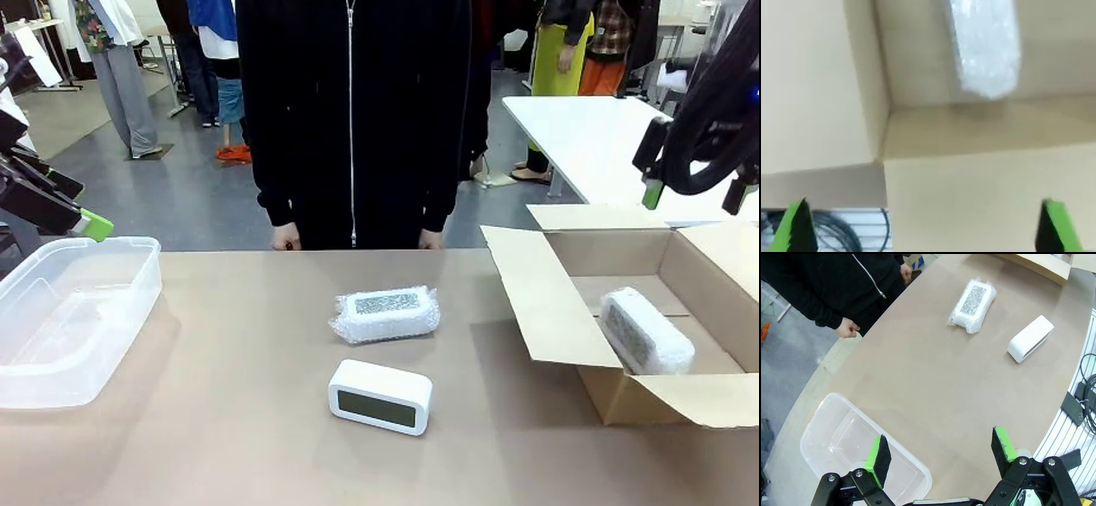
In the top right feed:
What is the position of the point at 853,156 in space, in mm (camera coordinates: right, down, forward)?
(-63, 26, 345)

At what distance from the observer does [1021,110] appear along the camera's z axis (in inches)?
16.24

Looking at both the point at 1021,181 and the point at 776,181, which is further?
the point at 776,181

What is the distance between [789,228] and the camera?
0.115m

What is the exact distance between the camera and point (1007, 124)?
15.35 inches

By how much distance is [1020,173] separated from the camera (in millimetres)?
353

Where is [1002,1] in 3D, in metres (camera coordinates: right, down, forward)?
(0.059, -0.098, 0.313)

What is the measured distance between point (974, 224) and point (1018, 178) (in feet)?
0.185

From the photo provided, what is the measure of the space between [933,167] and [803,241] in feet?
0.776

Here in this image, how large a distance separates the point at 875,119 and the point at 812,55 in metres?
0.090

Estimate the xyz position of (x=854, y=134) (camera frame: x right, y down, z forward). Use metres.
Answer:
(-0.061, 0.008, 0.336)

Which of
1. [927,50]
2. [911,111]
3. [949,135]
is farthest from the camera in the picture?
[911,111]

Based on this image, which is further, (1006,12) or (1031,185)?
(1031,185)

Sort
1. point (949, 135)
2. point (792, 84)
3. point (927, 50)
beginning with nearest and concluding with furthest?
point (792, 84), point (949, 135), point (927, 50)

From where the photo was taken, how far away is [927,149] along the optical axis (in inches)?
14.41

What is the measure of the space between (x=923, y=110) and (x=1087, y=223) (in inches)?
7.97

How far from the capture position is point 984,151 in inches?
14.01

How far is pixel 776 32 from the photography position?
0.289 m

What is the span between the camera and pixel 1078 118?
1.270 feet

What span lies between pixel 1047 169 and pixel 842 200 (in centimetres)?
27.5

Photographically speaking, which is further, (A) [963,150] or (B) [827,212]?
(B) [827,212]

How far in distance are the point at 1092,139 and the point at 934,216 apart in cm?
15.9

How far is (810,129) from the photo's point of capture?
32.9cm
